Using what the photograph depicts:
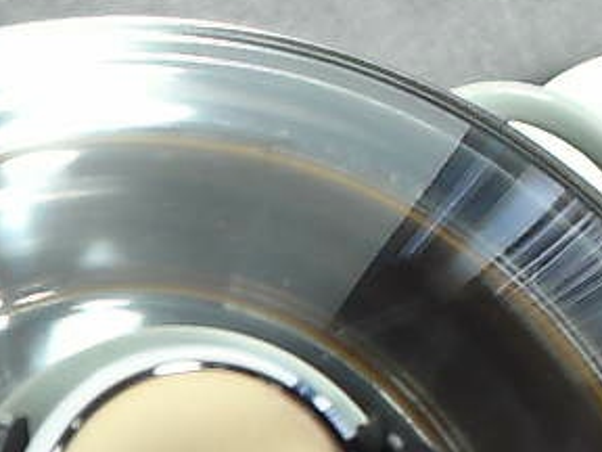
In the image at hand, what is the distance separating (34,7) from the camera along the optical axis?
38.1 centimetres

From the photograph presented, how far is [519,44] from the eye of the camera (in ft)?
1.376

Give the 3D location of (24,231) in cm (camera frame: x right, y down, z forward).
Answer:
(-6.2, 0.1, 20.8)

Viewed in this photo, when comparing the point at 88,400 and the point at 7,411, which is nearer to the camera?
the point at 88,400

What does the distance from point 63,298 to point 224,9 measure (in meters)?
0.215

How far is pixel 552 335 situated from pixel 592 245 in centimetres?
2.1

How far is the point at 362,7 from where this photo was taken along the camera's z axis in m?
0.414

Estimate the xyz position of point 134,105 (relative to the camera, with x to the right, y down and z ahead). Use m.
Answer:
(-0.037, -0.027, 0.209)

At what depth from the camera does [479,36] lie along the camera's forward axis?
0.418 m

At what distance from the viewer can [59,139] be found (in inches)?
8.12

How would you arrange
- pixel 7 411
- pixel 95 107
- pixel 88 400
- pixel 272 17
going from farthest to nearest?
pixel 272 17 → pixel 95 107 → pixel 7 411 → pixel 88 400

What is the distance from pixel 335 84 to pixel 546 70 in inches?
8.80

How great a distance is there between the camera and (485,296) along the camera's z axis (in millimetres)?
210

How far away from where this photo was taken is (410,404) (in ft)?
0.714

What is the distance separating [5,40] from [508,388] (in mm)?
132

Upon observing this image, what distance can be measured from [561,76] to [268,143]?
222mm

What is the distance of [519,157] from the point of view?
213mm

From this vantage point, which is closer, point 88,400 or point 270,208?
point 88,400

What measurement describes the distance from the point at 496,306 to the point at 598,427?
0.031 metres

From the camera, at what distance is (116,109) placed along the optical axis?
8.21 inches

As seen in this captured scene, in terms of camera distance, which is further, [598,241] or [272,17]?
[272,17]

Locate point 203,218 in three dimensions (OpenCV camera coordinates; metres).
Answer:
(-0.022, -0.002, 0.216)

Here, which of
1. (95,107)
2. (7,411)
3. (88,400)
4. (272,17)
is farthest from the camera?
(272,17)
